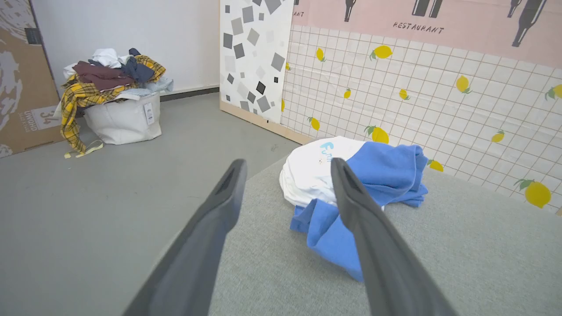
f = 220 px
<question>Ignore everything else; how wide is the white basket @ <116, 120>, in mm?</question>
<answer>roughly 219 millimetres</answer>
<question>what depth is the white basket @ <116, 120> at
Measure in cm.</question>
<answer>It's roughly 104.6 centimetres from the lens.</answer>
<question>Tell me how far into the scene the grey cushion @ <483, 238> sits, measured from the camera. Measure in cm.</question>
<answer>Somewhere near 29.3 centimetres.</answer>
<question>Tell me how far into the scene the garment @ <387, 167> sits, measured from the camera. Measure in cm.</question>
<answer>It's 28.2 centimetres away.</answer>
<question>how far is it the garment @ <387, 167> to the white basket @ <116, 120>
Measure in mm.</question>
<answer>It comes to 1228 millimetres.</answer>
